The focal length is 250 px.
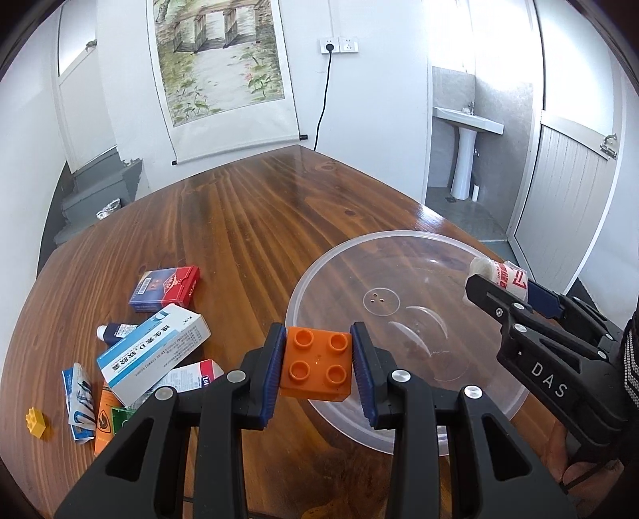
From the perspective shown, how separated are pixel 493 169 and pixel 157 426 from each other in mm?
2220

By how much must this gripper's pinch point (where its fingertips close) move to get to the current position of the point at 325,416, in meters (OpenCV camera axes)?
(0.006, 0.058, 0.001)

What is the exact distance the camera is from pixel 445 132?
1.665m

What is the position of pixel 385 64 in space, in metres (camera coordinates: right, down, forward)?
(0.323, -0.927, 0.804)

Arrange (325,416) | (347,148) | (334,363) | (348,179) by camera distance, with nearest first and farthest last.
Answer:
1. (334,363)
2. (325,416)
3. (348,179)
4. (347,148)

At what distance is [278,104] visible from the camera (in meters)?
0.971

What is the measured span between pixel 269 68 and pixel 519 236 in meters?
1.777

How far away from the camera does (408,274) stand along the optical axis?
0.254 metres

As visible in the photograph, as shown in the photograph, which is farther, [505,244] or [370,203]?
[505,244]

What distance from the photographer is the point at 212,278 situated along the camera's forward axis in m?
0.285

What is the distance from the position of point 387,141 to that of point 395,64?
0.410 m

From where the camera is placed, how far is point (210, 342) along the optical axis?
0.709 ft

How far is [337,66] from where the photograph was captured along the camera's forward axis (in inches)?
32.75

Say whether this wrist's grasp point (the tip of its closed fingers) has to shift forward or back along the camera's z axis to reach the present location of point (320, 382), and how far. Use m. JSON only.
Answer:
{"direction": "back", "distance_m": 0.035}

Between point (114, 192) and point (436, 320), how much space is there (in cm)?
166.4

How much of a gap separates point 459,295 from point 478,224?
5.765 ft

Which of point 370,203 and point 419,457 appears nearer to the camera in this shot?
point 419,457

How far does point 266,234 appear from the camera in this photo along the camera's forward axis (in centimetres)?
34.4

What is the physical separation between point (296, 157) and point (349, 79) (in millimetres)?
644

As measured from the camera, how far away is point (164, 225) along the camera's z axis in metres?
0.420

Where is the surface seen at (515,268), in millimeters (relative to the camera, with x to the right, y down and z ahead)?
(144, 1, 133)

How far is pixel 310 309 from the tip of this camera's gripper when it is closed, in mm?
81

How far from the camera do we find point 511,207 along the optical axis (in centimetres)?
133.7

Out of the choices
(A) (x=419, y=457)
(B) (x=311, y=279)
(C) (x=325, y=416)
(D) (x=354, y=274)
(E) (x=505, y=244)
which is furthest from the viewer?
(E) (x=505, y=244)

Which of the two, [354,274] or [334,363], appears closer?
[334,363]

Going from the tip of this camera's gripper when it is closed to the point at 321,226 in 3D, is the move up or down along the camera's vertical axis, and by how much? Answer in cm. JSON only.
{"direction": "up", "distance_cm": 9.1}

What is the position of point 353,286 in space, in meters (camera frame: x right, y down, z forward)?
(0.039, 0.020, 0.251)
